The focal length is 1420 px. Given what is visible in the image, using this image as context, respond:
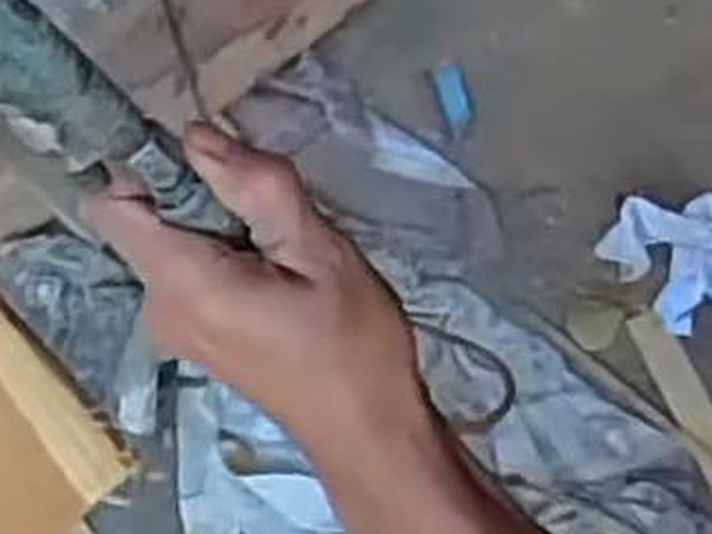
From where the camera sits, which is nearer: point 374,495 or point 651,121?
point 374,495

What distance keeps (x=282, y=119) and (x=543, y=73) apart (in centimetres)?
29.3

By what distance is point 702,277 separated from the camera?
148.2cm

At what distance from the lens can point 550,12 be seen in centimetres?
158.0

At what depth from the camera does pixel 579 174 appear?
5.104ft

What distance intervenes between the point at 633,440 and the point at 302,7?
594 millimetres

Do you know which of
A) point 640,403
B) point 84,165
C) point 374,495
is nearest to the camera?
point 84,165

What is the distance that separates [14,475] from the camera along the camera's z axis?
0.727 metres

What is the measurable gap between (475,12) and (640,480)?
540 millimetres

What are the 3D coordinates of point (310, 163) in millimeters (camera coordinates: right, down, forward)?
(-50, -113, 1556)

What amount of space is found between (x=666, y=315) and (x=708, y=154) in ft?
0.602

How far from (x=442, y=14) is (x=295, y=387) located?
3.879 feet

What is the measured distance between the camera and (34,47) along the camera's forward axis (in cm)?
39.2

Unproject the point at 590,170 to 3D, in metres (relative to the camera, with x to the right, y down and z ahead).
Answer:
(0.253, -0.105, 1.555)

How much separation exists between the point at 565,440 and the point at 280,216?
105.8cm

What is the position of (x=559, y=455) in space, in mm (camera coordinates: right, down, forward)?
(206, 193, 1460)

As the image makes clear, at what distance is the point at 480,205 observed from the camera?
155.3 centimetres

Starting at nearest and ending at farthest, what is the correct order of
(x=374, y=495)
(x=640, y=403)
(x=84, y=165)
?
(x=84, y=165) → (x=374, y=495) → (x=640, y=403)

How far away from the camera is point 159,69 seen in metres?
1.564

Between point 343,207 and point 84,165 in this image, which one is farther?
point 343,207

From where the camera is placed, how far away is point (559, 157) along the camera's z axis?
156.1 centimetres

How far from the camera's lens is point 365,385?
1.502ft
